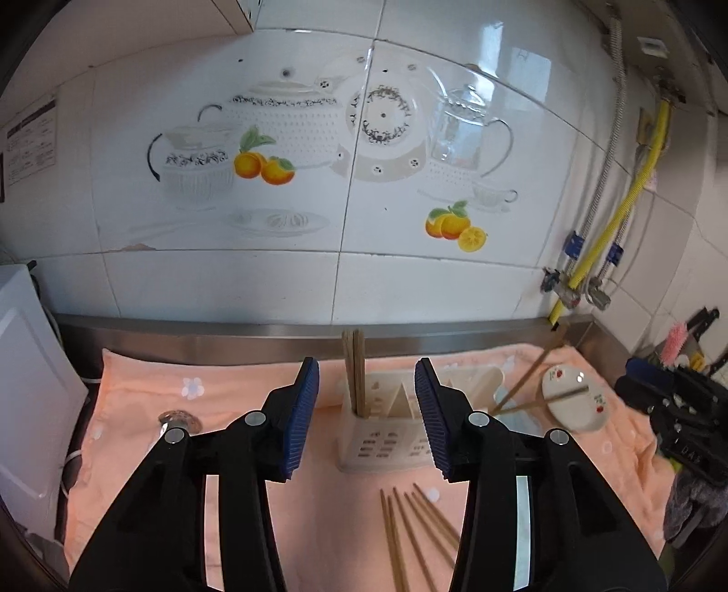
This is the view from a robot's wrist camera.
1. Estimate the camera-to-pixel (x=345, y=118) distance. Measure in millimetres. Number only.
244
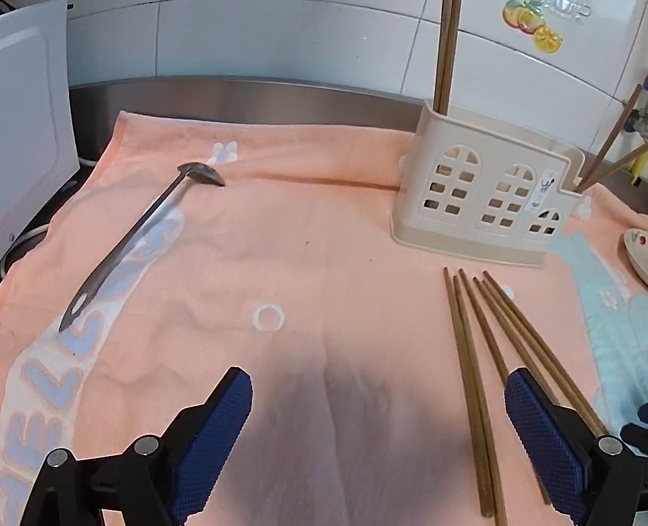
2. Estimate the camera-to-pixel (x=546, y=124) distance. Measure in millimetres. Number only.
420
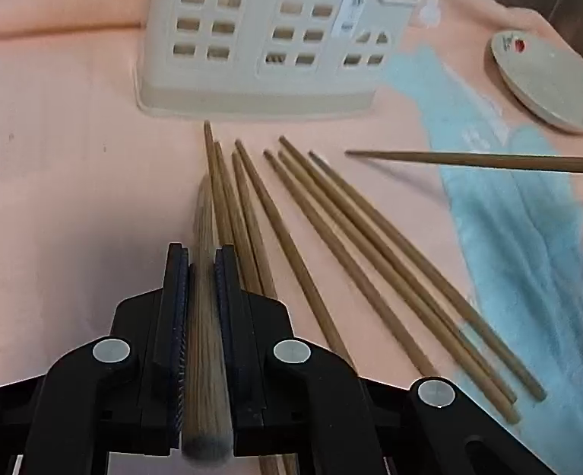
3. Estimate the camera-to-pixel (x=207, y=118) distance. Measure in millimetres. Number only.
318
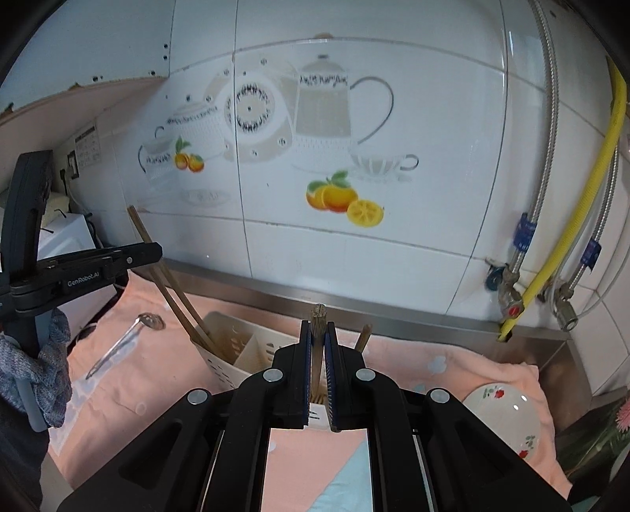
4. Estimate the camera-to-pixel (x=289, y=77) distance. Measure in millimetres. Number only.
217
